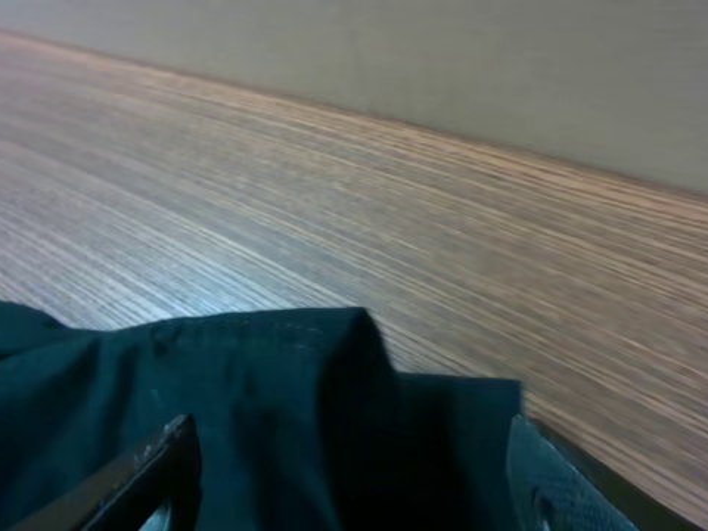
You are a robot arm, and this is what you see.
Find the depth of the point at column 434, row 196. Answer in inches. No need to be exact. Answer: Depth: 8 in.
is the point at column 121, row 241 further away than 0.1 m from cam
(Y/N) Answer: Y
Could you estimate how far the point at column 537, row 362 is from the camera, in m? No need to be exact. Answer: Roughly 0.16 m.
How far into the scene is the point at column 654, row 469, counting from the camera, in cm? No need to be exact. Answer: Its depth is about 13 cm.
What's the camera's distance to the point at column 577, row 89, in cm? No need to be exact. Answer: That's 16 cm.
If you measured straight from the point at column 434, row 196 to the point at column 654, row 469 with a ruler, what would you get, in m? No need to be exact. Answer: My estimate is 0.13 m.
